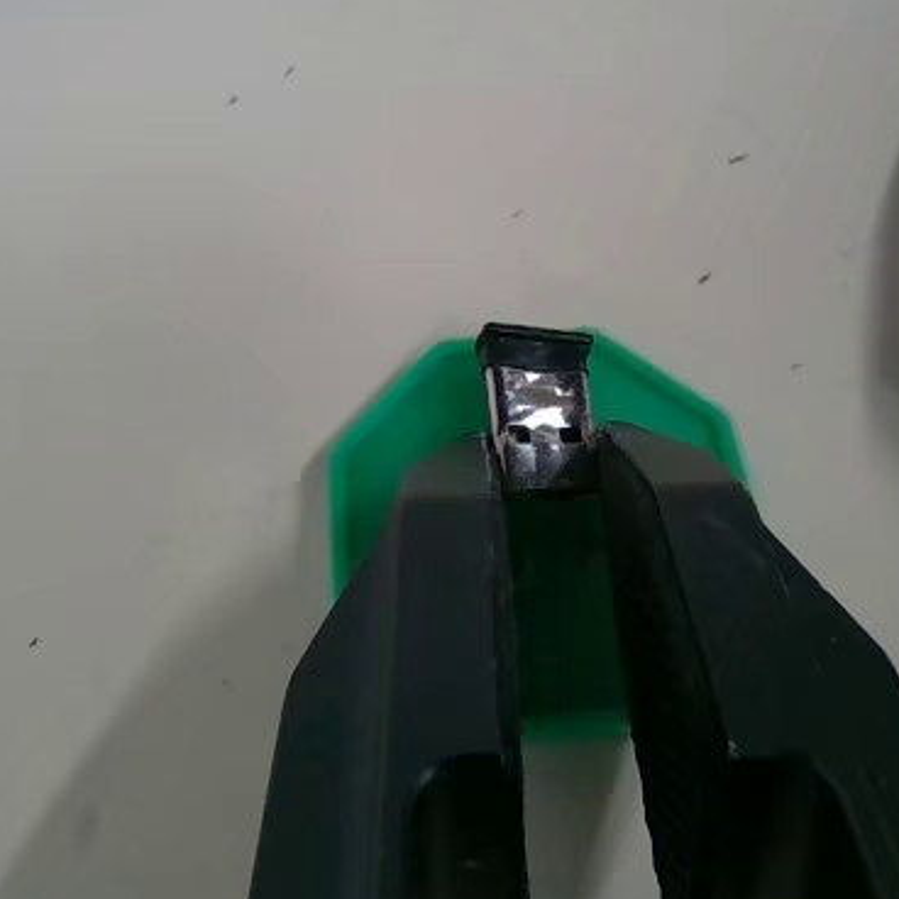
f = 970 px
In the camera image, which way does the gripper travel when it goes straight from the receiver at 533,406 over to the green disc at 370,482: left or right?
Left.

Looking at a see-through print of this image from the printed side, is the green disc at 370,482 to the right or left of the receiver at 533,406?
Left.

